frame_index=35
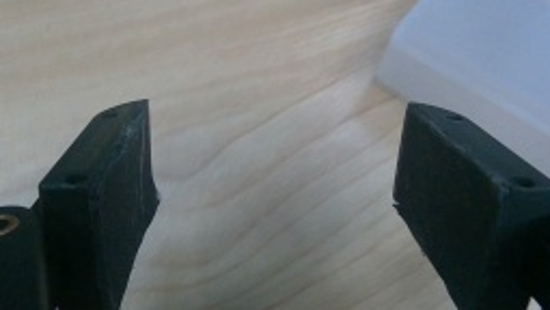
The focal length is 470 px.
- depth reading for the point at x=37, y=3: 15.7 centimetres.
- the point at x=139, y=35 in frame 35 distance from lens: 15.5 centimetres.
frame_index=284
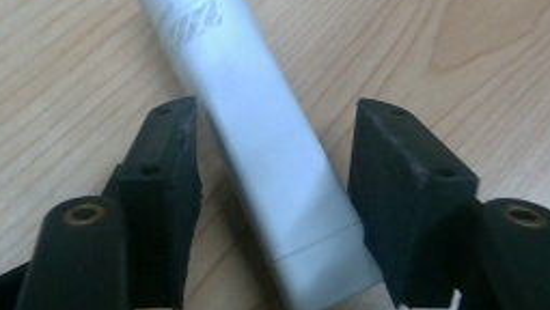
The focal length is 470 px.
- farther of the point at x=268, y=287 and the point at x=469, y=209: The point at x=268, y=287.
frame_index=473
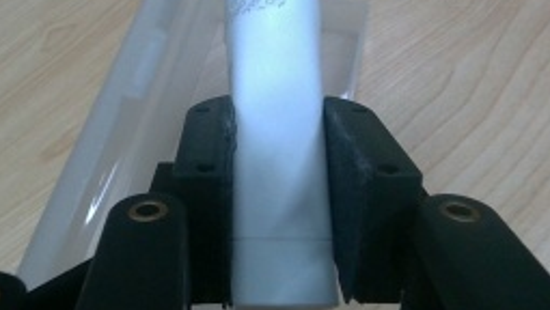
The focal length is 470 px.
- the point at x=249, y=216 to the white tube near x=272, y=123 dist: 1.9 centimetres.
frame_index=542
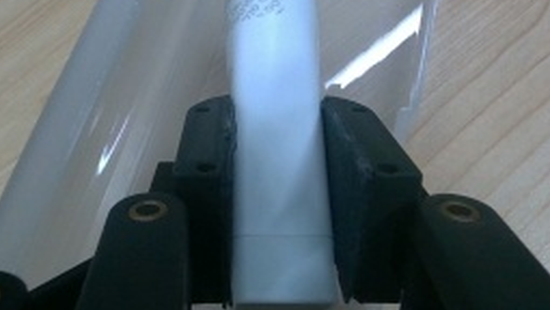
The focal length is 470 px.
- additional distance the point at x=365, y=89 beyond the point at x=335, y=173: 5.9 centimetres.
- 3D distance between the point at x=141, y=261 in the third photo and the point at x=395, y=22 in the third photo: 17.6 centimetres.
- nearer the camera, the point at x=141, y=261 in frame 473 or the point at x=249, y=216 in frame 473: The point at x=141, y=261 in frame 473.
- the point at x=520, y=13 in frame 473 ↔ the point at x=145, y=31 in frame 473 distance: 16.6 centimetres.
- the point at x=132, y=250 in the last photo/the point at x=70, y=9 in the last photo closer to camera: The point at x=132, y=250 in the last photo.
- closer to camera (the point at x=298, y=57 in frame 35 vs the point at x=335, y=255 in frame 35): The point at x=335, y=255 in frame 35.
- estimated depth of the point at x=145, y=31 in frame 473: 10.9 centimetres.
